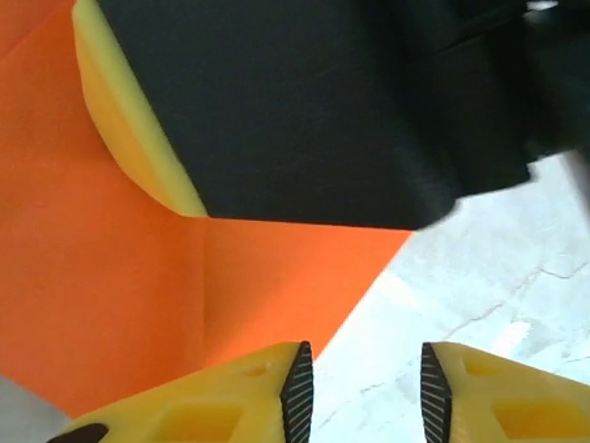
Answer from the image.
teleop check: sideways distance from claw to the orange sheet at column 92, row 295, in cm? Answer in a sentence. Relative to the jaws, the side-to-side position of the orange sheet at column 92, row 295 is 5.5 cm left.
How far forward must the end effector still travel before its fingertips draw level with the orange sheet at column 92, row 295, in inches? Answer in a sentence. The approach depth from the fingertips to the orange sheet at column 92, row 295 is about 0.5 in.
